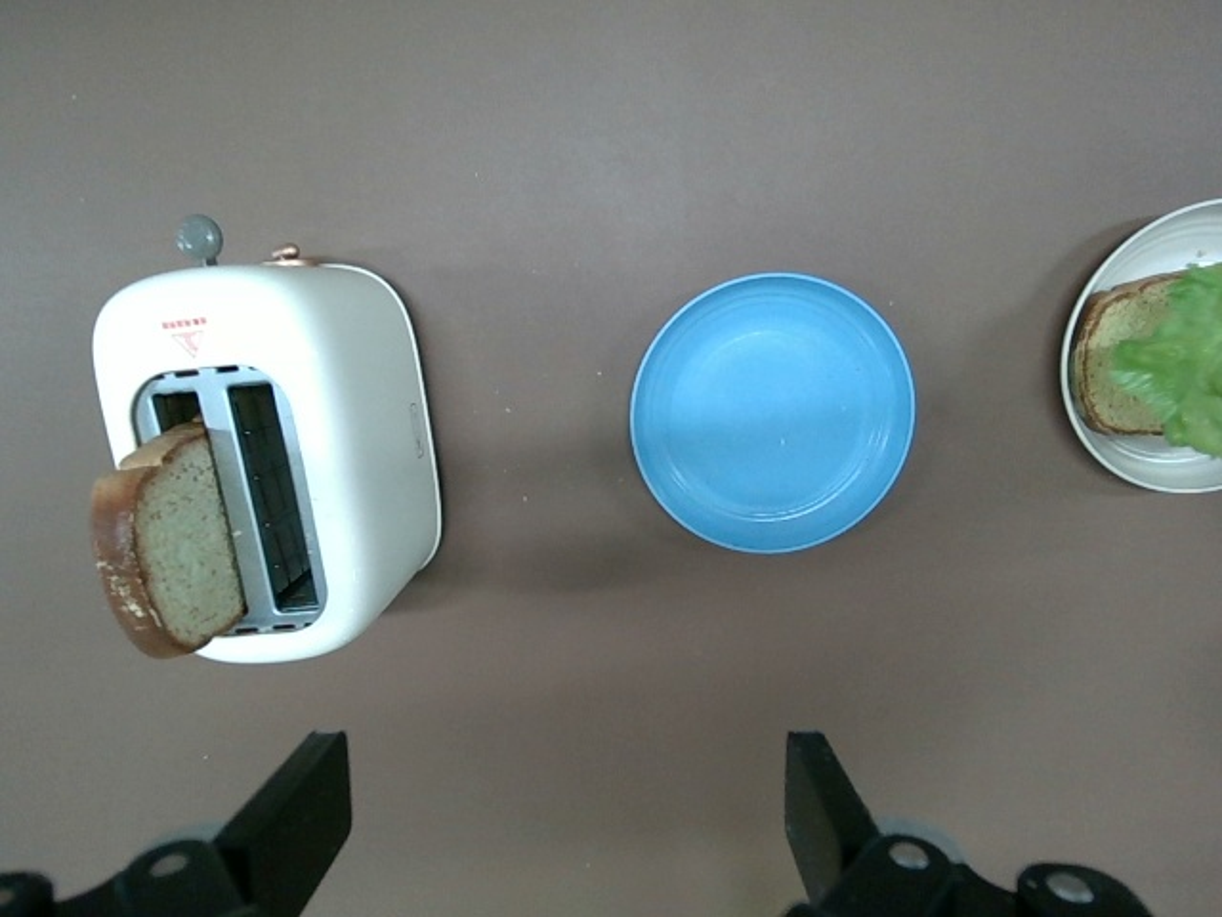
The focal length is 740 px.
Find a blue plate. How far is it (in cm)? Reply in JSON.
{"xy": [774, 411], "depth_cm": 53.5}
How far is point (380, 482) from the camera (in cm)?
43.7
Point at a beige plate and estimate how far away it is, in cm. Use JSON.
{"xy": [1146, 469], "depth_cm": 52.5}
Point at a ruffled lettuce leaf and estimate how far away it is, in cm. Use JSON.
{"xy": [1186, 354], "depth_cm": 44.5}
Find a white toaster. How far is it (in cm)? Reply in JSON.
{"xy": [361, 440], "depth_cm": 41.4}
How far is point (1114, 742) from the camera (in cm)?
59.3
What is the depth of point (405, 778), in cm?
62.6
